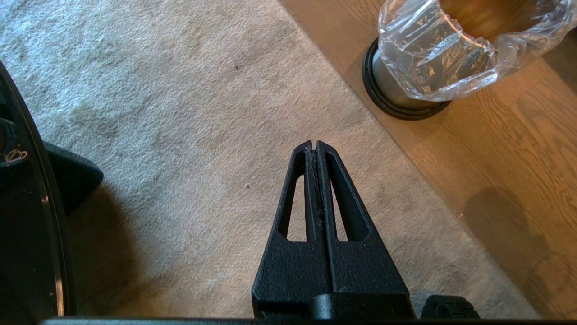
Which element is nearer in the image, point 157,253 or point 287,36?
point 157,253

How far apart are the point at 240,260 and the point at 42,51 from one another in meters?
0.691

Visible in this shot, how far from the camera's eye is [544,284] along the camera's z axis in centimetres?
66.7

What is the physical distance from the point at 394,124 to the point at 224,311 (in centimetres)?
57.4

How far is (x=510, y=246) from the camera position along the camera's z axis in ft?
2.211

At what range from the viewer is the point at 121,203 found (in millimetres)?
665

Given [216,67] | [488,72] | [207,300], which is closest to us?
[488,72]

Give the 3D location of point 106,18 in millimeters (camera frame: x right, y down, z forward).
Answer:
(-448, -367, 714)

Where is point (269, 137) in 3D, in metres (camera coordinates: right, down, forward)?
(-0.045, -0.071, 0.687)

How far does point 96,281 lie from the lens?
646mm

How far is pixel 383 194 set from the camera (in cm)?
67.8

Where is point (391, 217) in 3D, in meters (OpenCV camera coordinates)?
(0.234, 0.114, 0.672)

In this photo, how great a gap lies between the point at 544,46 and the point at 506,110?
14.53 inches

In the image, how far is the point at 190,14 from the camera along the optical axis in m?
0.719

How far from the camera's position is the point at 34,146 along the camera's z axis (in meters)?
0.249

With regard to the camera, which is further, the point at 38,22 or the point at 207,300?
the point at 38,22

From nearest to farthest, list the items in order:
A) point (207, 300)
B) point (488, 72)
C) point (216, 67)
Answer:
point (488, 72) → point (207, 300) → point (216, 67)

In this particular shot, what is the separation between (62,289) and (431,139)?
0.717 meters

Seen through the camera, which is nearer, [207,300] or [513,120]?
[207,300]

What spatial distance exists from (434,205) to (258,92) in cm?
48.8

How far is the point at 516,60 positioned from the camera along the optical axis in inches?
14.72

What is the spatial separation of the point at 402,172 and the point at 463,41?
0.348 metres

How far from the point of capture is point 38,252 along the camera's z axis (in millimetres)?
229
